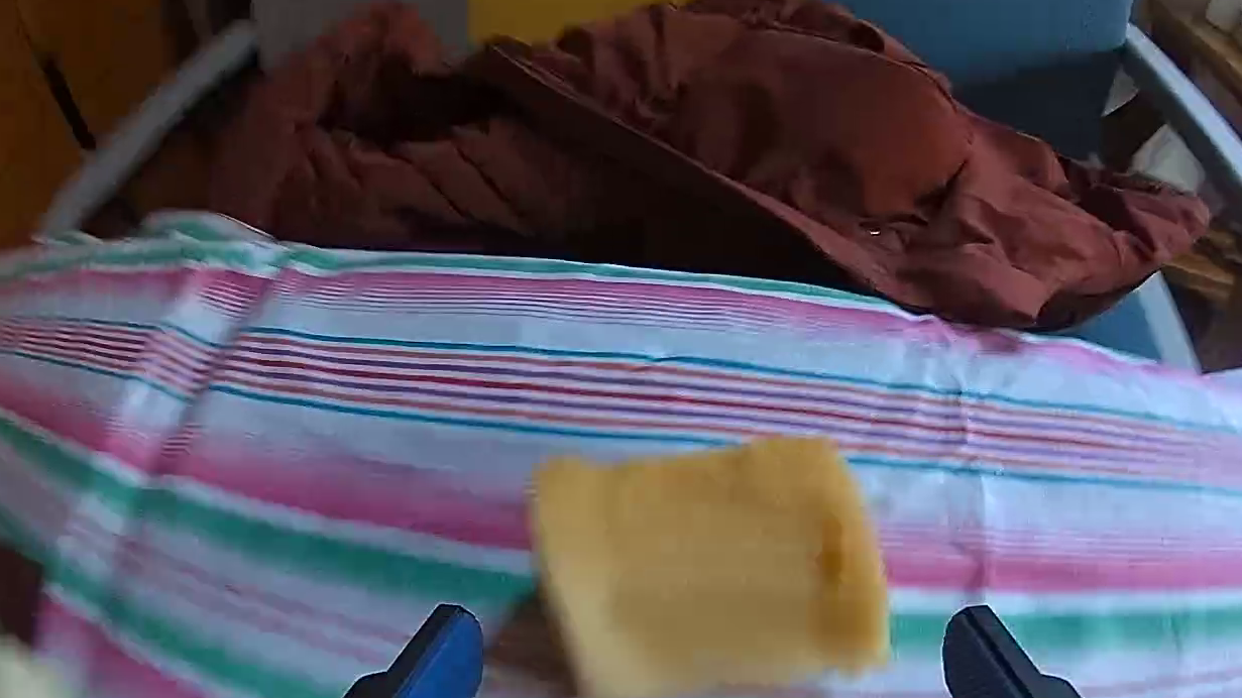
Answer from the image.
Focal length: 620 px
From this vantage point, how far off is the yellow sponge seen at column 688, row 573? Around 12.4 centimeters
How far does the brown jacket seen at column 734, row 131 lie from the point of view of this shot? Around 27.4 centimeters
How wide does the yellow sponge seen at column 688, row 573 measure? Around 5.0 centimeters
